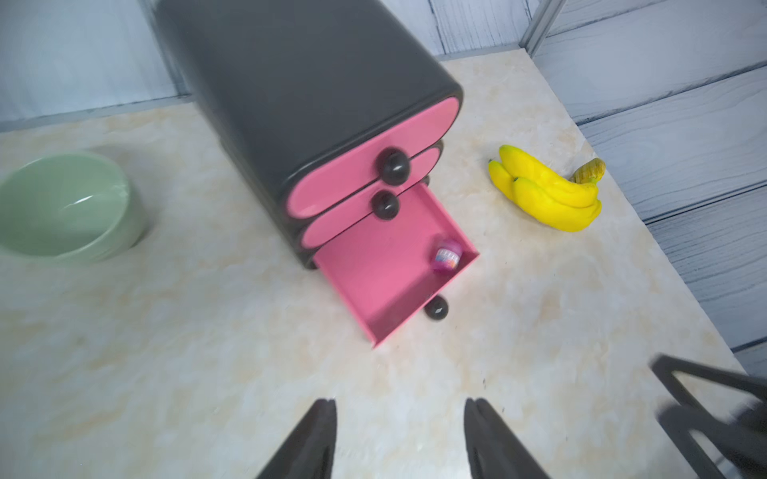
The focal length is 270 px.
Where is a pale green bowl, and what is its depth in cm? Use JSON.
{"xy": [73, 216], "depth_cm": 29.1}
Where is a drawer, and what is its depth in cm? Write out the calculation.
Pixel: (352, 208)
Edges: (301, 243), (440, 152)
Size in pixels = sqrt((440 - 301)^2 + (243 - 152)^2) = 166 px
True size ≈ 16.7 cm
Depth = focal length * true size / size in pixels = 270 * 16.7 / 166 = 27.2 cm
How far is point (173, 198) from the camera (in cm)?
33.0
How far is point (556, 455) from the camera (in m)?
0.309
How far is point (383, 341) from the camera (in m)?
0.304
